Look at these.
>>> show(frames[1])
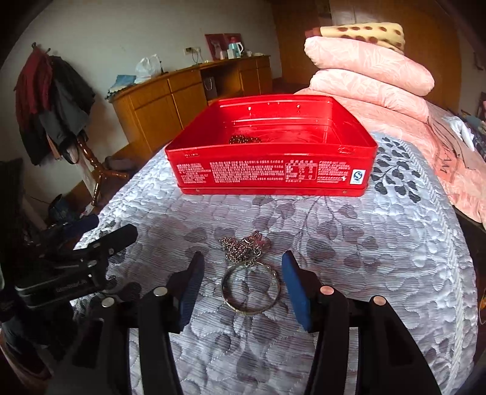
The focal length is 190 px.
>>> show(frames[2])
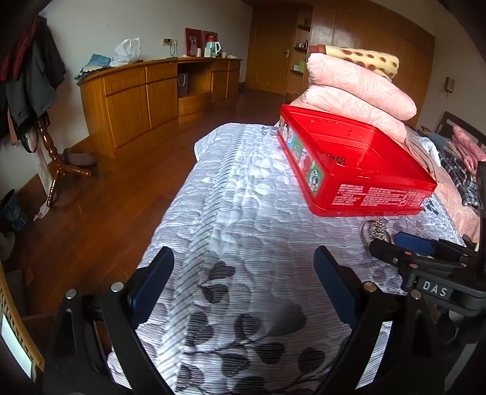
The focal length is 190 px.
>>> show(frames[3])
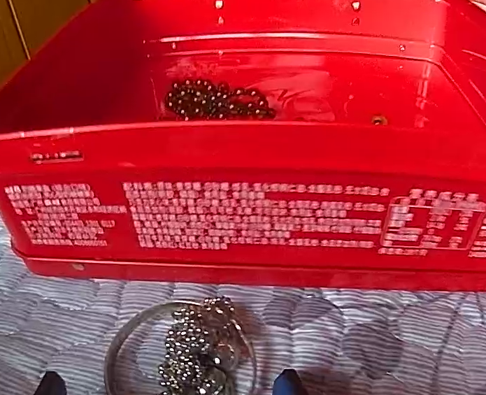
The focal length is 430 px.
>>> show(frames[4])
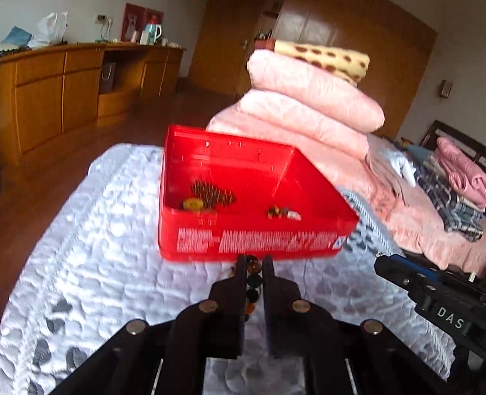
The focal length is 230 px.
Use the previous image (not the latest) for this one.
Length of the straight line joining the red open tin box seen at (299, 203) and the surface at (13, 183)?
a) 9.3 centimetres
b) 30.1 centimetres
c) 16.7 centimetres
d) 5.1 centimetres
a) 9.3 centimetres
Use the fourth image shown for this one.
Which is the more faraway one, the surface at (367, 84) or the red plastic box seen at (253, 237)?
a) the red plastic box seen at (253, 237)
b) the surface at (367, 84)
b) the surface at (367, 84)
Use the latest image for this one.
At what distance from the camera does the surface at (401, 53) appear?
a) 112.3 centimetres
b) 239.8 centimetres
b) 239.8 centimetres
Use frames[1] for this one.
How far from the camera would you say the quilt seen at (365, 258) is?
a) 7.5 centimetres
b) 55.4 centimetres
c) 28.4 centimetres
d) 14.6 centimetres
d) 14.6 centimetres
